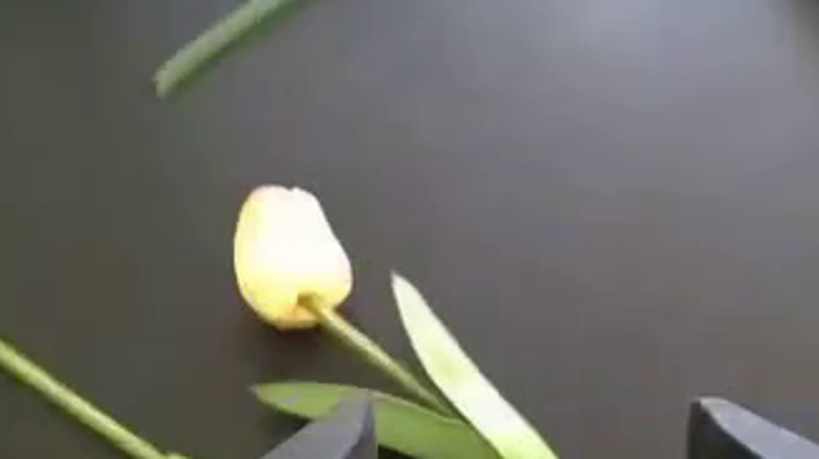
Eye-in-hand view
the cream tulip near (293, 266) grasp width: 1.4 inches
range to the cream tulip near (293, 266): 10.1 inches
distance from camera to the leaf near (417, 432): 9.7 inches
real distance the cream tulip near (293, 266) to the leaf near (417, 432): 2.6 inches
